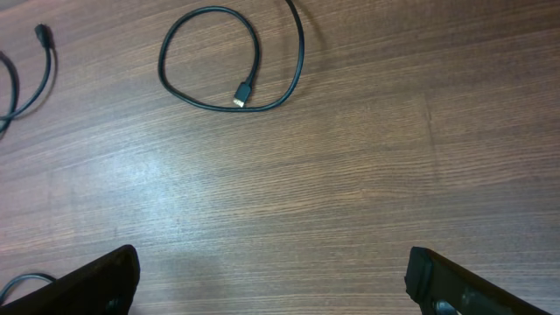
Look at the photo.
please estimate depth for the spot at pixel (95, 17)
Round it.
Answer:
The camera is 40 cm from the spot at pixel (95, 17).
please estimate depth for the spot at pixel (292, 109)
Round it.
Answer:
The camera is 32 cm from the spot at pixel (292, 109).
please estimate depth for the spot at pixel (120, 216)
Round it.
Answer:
The camera is 35 cm from the spot at pixel (120, 216).
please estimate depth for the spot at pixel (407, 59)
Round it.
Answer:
The camera is 30 cm from the spot at pixel (407, 59).
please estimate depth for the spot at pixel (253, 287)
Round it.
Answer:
The camera is 30 cm from the spot at pixel (253, 287).
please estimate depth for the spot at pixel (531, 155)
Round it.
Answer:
The camera is 26 cm from the spot at pixel (531, 155).
